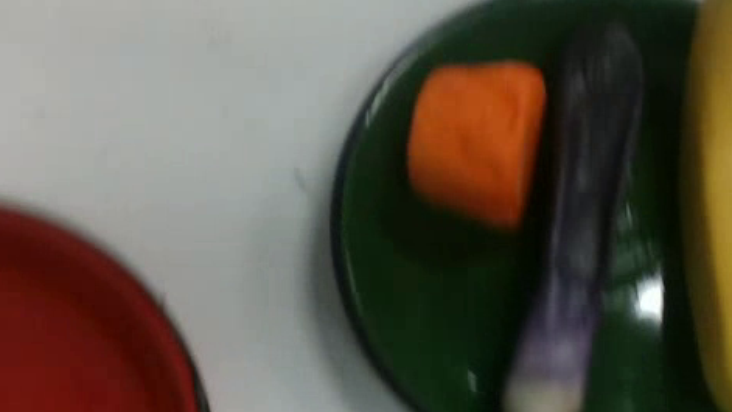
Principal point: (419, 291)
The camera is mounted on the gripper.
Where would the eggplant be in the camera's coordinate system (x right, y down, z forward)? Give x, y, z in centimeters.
6.0, -1.7, 35.8
